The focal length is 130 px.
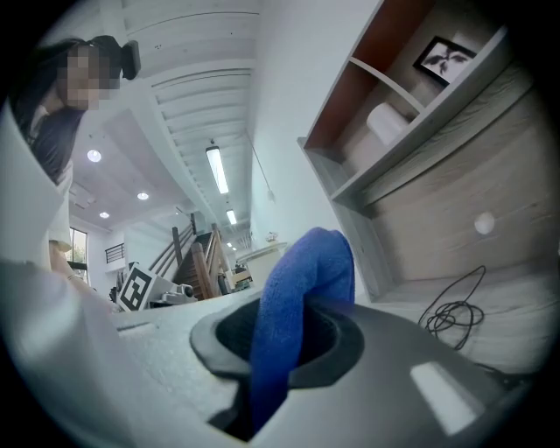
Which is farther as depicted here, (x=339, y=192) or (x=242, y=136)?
(x=242, y=136)

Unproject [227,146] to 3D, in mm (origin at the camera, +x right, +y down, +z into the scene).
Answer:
(-939, -1361, 2024)

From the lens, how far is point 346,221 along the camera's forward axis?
36.7 centimetres

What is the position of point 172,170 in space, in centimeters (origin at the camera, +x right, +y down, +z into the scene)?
(-178.9, -89.6, 173.7)

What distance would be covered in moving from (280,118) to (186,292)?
1130mm

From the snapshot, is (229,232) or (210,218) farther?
(229,232)

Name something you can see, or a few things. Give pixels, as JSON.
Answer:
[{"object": "cloth", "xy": [306, 270]}]

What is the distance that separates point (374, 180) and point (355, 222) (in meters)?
0.140

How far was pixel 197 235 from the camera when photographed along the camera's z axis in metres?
3.894

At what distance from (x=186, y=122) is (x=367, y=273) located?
7.939 ft

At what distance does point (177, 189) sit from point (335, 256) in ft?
12.445

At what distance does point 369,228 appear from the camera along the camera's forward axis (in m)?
0.387

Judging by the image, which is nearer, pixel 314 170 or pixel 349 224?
pixel 349 224

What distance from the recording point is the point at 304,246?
92mm

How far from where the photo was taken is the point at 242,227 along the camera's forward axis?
4.577 m

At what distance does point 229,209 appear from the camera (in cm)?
388.5

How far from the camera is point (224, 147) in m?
2.024

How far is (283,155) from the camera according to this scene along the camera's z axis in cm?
98.4
